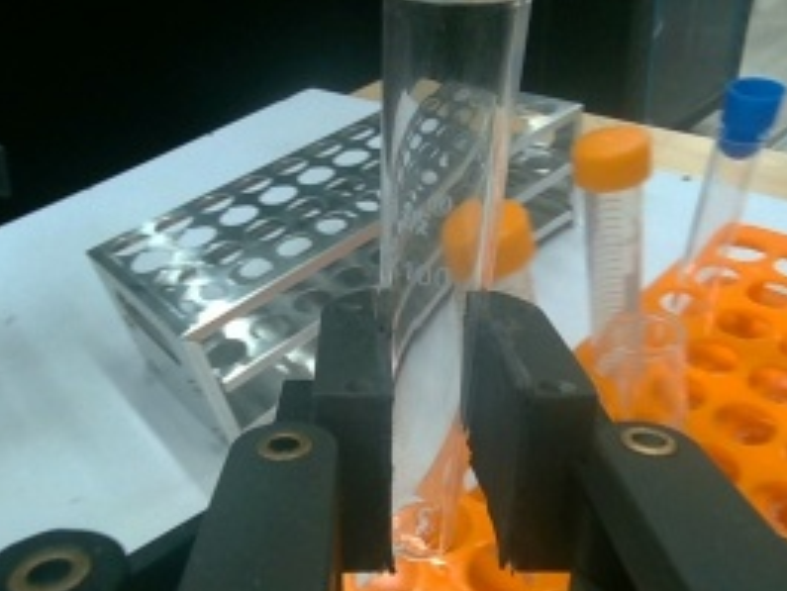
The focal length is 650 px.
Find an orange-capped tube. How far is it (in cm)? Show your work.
Position in the image: (613, 149)
Edge pixels: (580, 233), (642, 233)
Span in the image = 642 - 580 = 62 px
Actual span ≈ 1.8 cm
Depth = focal length * actual span / span in the image = 650 * 1.8 / 62 = 18.9 cm
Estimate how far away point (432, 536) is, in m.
0.105
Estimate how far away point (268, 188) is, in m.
0.321
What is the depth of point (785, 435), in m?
0.193
